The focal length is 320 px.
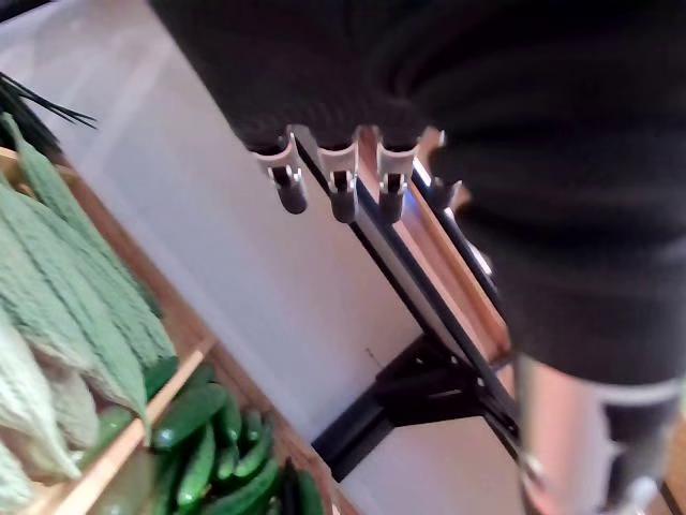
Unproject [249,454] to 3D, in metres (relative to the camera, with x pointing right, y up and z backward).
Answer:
(-0.150, -0.272, -0.474)

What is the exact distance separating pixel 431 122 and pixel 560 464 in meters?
0.080

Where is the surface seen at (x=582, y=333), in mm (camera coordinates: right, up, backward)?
(42, -12, -60)

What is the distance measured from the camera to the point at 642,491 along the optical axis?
68 mm

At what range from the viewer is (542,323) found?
0.208 ft

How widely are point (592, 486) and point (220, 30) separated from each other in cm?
12.1

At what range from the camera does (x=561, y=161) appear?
48 mm

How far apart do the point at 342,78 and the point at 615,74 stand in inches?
1.79

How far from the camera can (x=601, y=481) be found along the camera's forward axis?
0.070 meters

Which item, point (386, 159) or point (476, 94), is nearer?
point (476, 94)

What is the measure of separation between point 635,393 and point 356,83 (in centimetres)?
8.0

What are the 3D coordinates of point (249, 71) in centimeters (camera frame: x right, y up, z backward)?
(-2.1, 4.1, -6.8)

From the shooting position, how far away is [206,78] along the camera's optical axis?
0.236ft

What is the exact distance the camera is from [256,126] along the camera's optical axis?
84 mm

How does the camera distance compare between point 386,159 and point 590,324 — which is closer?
point 590,324

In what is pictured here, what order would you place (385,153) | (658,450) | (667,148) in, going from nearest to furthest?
(667,148) → (658,450) → (385,153)

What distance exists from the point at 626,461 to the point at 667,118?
66mm

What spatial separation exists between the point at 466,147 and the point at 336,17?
0.102 feet

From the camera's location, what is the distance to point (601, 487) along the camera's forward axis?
71mm

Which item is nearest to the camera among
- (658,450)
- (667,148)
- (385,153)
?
(667,148)

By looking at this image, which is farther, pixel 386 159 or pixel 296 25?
pixel 386 159

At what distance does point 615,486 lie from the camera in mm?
69

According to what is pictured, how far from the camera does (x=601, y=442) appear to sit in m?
0.067
